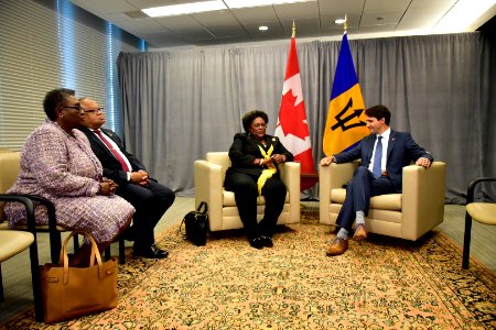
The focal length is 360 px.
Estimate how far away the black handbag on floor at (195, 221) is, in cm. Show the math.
Edges: (203, 201), (195, 245)
Physical size ≈ 36.6 cm
Size in the image = √((203 − 195)² + (245 − 201)²) = 45 px
Depth = focal length × physical size ÷ size in the image = 360 × 36.6 ÷ 45 = 292.8 cm
